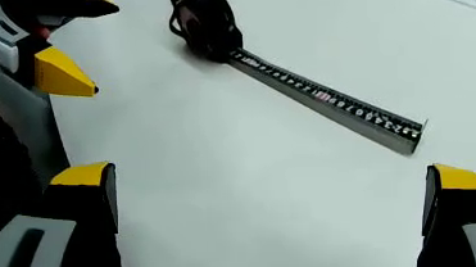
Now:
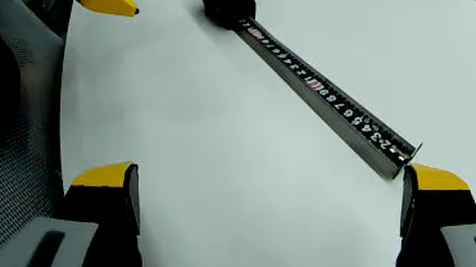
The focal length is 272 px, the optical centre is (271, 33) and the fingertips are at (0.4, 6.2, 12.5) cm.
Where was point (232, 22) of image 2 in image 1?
[224, 56]
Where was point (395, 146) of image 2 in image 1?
[406, 128]
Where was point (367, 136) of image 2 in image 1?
[382, 126]
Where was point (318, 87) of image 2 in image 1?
[326, 98]
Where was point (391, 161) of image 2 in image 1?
[407, 139]
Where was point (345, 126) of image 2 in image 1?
[359, 123]
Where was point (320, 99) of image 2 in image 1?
[330, 107]
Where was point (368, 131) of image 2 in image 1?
[381, 122]
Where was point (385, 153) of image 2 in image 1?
[400, 135]
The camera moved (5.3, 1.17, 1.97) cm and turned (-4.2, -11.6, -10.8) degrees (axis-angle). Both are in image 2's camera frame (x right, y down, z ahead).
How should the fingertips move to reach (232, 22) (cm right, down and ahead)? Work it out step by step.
In image 1: (224, 56)
Lens distortion: small
Corrected for the turn = (224, 56) rotated by (4.2, 11.6, 10.8) degrees = (278, 32)
Shift in x = 278 - 232 = 46 px
Pixels from centre = 278 - 271 = 7 px
Depth = (focal length · move right - pixels from centre · move ahead) / shift = (272 · 5.3 - 7 · 1.97) / 46 = (1441.6 - 13.79) / 46 = 1427.81 / 46 = 31.0 cm
Right of the camera = (x - centre x) · depth / focal length = (232 - 271) · 31.0 / 272 = -4.4 cm
Down from the camera = (y - centre y) · depth / focal length = (22 - 33) · 31.0 / 272 = -1.3 cm
Offset = (right, down, depth) - fingertips = (-4.4, -1.3, 31.0) - (0.4, 6.2, 12.5) = (-4.8, -7.5, 18.5) cm
Between the fingers? no
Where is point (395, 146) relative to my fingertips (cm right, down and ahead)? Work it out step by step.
In image 1: (406, 128)
Lens distortion: noticeable, but triangulation still works here
Corrected for the turn = (406, 128) rotated by (4.2, 11.6, 10.8) degrees = (456, 148)
Shift in x = 456 - 395 = 61 px
Pixels from centre = 456 - 271 = 185 px
Depth = (focal length · move right - pixels from centre · move ahead) / shift = (272 · 5.3 - 185 · 1.97) / 61 = (1441.6 - 364.45) / 61 = 1077.15 / 61 = 17.7 cm
Right of the camera ≈ 9.3 cm
Down from the camera ≈ 8.5 cm
Offset = (right, down, depth) - fingertips = (9.3, 8.5, 17.7) - (0.4, 6.2, 12.5) = (8.9, 2.3, 5.2) cm
Between the fingers? no
